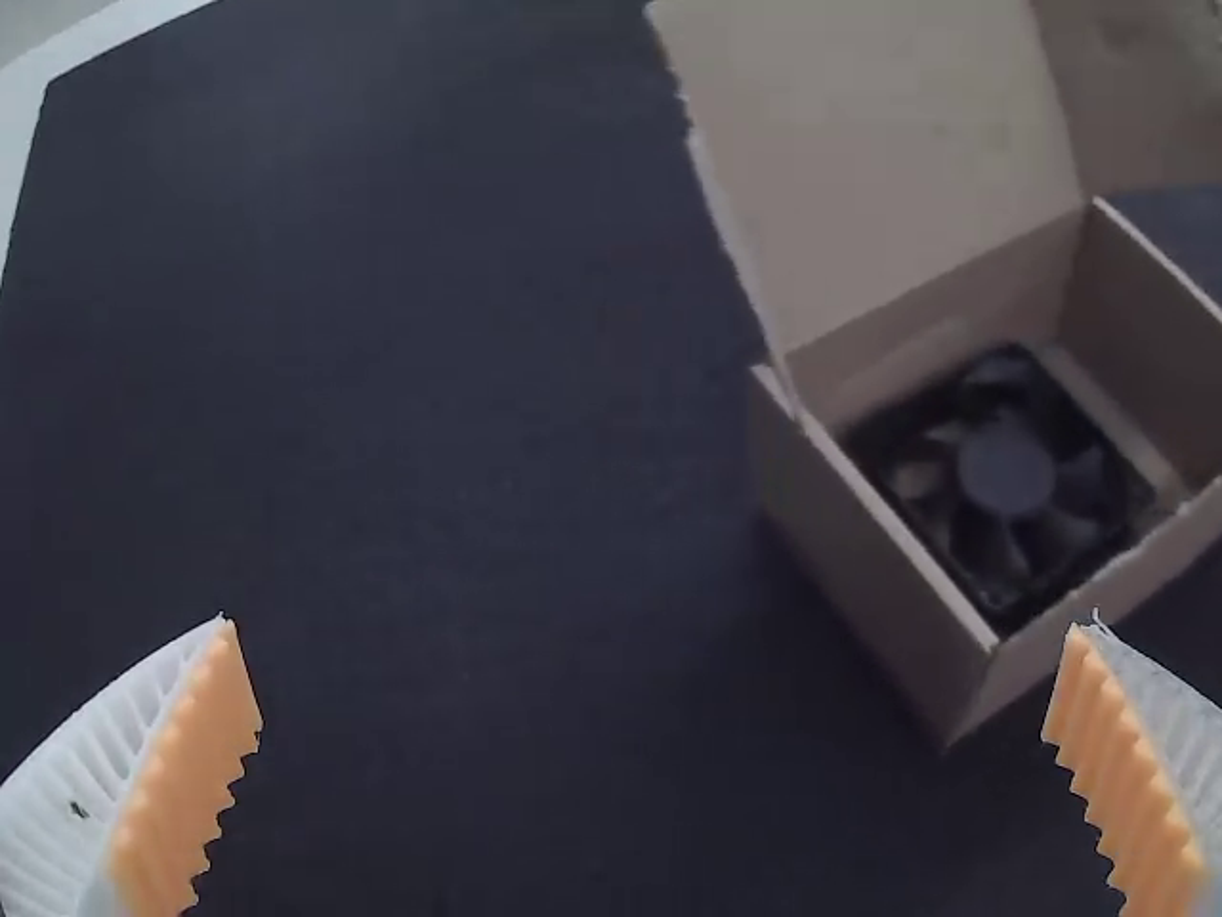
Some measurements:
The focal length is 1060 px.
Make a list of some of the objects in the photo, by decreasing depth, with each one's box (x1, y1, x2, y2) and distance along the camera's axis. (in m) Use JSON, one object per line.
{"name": "black cooling fan", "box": [848, 346, 1153, 632], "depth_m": 0.380}
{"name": "open cardboard box", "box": [651, 0, 1222, 743], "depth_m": 0.361}

